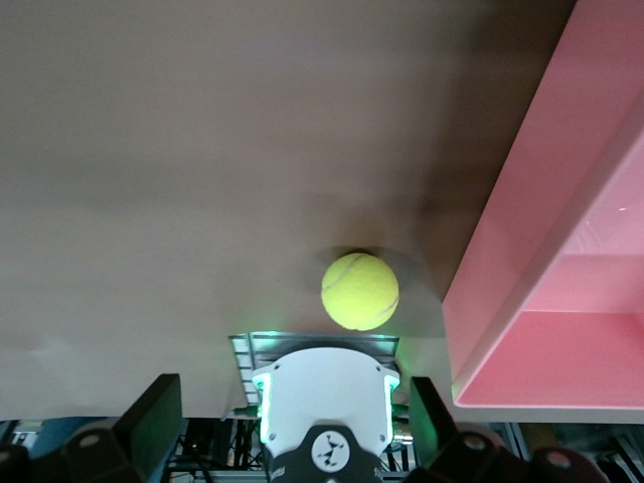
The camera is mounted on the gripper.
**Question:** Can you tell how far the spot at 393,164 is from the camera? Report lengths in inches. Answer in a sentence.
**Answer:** The distance between the camera and the spot at 393,164 comes out to 11.3 inches.

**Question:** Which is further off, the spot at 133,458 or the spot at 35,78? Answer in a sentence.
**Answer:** As for the spot at 133,458 and the spot at 35,78, the farther away is the spot at 35,78.

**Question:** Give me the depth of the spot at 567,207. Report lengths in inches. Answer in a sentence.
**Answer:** Relative to the camera, the spot at 567,207 sits at a depth of 7.7 inches.

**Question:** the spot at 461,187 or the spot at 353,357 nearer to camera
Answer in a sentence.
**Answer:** Checking the spot at 461,187 against the spot at 353,357, the one with less depth is the spot at 461,187.

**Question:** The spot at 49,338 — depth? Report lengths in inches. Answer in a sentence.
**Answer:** From the lens, the spot at 49,338 is about 18.3 inches away.

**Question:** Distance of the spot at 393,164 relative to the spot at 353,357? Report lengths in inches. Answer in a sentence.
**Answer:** Measured in 3D, the distance from the spot at 353,357 to the spot at 393,164 is 10.2 inches.

